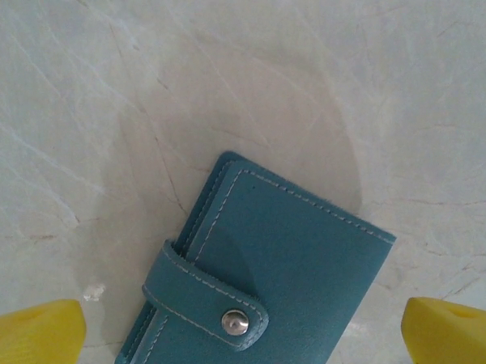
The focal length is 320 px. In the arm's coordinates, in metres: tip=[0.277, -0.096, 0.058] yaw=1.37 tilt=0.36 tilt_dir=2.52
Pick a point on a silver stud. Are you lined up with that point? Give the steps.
Silver stud: pixel (234, 323)
Going straight down, the gripper lands at: (233, 288)
Offset right in the picture ≈ 0.001 m
Offset up in the picture ≈ -0.013 m
Picture right, in the arm's axes = (cos(yaw), sin(yaw)) = (cos(1.37), sin(1.37)) = (0.199, 0.980)
Picture up, in the arm's axes = (-sin(yaw), cos(yaw)) = (-0.980, 0.199)
Move = offset right * picture right + offset up * picture up = 0.001 * (0.199, 0.980) + (-0.013) * (-0.980, 0.199) = (0.013, -0.002) m
New position = tip + move = (0.277, -0.096) + (0.013, -0.002) = (0.290, -0.098) m
Distance to move = sqrt(0.013^2 + (-0.002)^2) = 0.013 m
Lined up (within 0.02 m)? 0.013 < 0.02, so yes
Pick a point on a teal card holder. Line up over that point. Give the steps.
Teal card holder: pixel (309, 268)
Going straight down, the gripper lands at: (233, 288)
Offset right in the picture ≈ 0.029 m
Offset up in the picture ≈ 0.005 m
Picture right, in the arm's axes = (cos(yaw), sin(yaw)) = (cos(1.37), sin(1.37)) = (0.199, 0.980)
Picture up, in the arm's axes = (-sin(yaw), cos(yaw)) = (-0.980, 0.199)
Move = offset right * picture right + offset up * picture up = 0.029 * (0.199, 0.980) + 0.005 * (-0.980, 0.199) = (0.001, 0.029) m
New position = tip + move = (0.277, -0.096) + (0.001, 0.029) = (0.278, -0.067) m
Distance to move = sqrt(0.001^2 + 0.029^2) = 0.029 m
Already lined up (within 0.02 m)? 0.029 >= 0.02, so no
